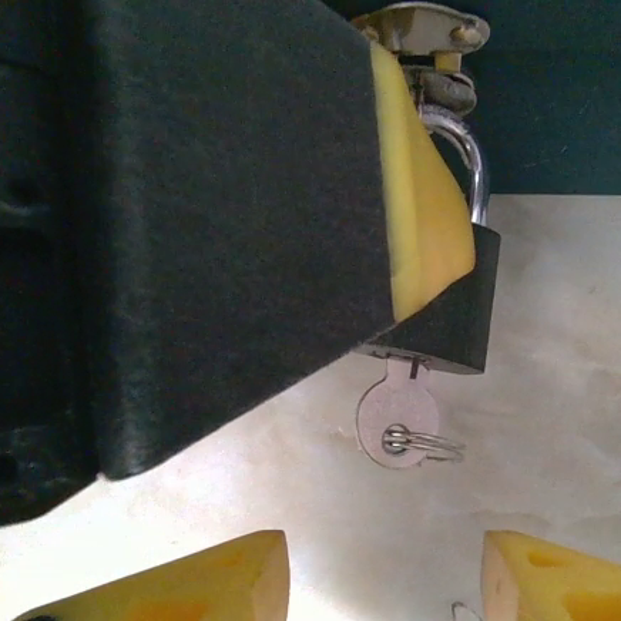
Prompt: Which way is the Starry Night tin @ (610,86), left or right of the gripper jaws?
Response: Relative to the gripper, the Starry Night tin @ (610,86) is on the right.

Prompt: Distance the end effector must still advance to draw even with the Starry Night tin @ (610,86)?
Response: The axial distance from the jaws to the Starry Night tin @ (610,86) is 41 mm.

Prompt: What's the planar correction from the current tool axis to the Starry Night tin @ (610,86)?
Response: The alignment correction needed for the Starry Night tin @ (610,86) in the tool frame is 41 mm right and 71 mm up.

